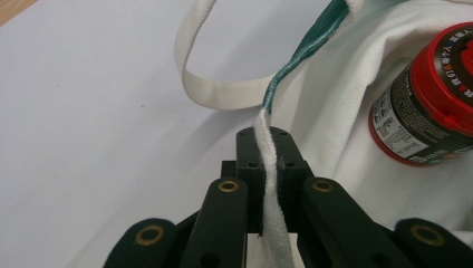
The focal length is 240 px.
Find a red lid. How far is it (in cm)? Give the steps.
Position in the image: (442, 64)
Edges: (441, 31), (441, 125)
Apparent span = 125 - 31 = 94 px
Real span ≈ 5.2 cm
Depth = focal length × real span / apparent span = 240 × 5.2 / 94 = 13.3 cm
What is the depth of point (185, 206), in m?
0.176
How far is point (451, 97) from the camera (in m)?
0.118
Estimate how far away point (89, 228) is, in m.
0.173
